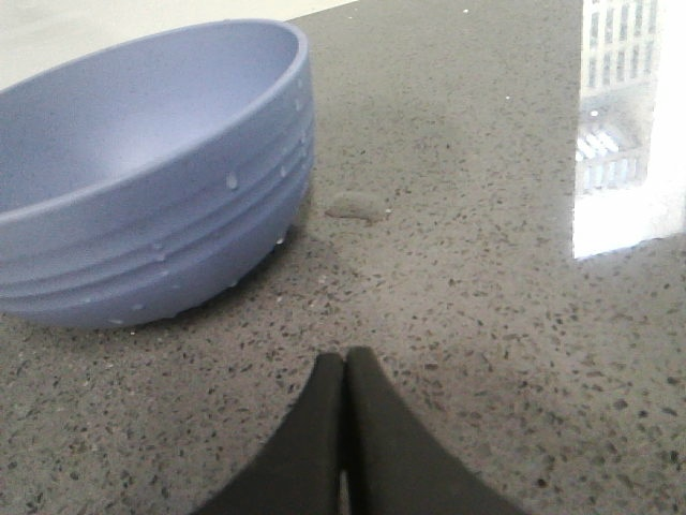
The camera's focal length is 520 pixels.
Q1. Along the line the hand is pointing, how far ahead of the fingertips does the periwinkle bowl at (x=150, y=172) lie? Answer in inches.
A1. Approx. 1.0 inches.

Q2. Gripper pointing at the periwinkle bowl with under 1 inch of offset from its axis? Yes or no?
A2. No.

